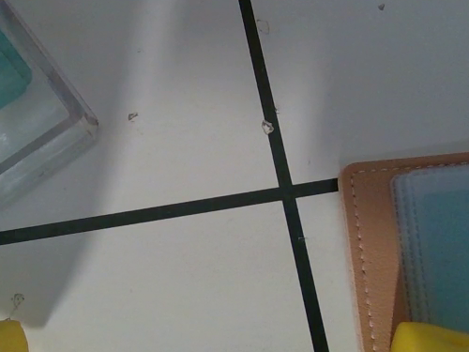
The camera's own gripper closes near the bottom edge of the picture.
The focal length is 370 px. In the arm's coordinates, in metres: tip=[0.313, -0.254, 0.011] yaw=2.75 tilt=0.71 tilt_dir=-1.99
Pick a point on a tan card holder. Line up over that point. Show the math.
Tan card holder: pixel (366, 190)
Going straight down, the gripper lands at: (207, 338)
Error right in the picture ≈ 0.045 m
Error up in the picture ≈ 0.040 m
Picture right, in the arm's axes = (cos(yaw), sin(yaw)) = (cos(2.75), sin(2.75)) = (-0.924, 0.382)
Picture up, in the arm's axes = (-sin(yaw), cos(yaw)) = (-0.382, -0.924)
Move = error right * picture right + error up * picture up = 0.045 * (-0.924, 0.382) + 0.040 * (-0.382, -0.924) = (-0.057, -0.020) m
Target = tip + move = (0.313, -0.254) + (-0.057, -0.020) = (0.256, -0.274) m
Length of the move = sqrt((-0.057)^2 + (-0.020)^2) = 0.060 m
Lined up to begin with (within 0.02 m)? 0.060 >= 0.02, so no
